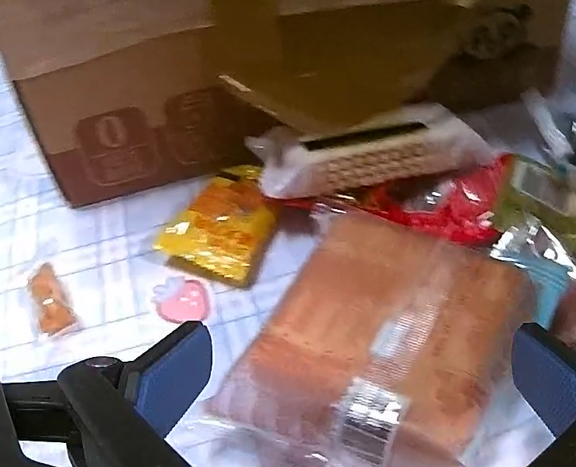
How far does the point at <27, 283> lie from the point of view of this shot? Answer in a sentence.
From the viewpoint of this photo, the point at <27, 283> is 26.1 cm away.
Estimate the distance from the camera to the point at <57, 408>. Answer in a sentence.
The estimated depth of the point at <57, 408> from the camera is 9.3 cm.
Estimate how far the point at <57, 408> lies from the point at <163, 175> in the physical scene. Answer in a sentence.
The direct distance between the point at <163, 175> and the point at <57, 408> works out to 21.2 cm.
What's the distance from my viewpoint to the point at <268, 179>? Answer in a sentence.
Looking through the camera, the point at <268, 179> is about 25.5 cm away.
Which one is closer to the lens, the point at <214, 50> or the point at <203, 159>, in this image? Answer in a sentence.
Of the point at <203, 159> and the point at <214, 50>, the one nearer the lens is the point at <214, 50>.
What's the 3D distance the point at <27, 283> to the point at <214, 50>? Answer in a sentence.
A string stretched from the point at <27, 283> to the point at <214, 50> would measure 14.1 cm.
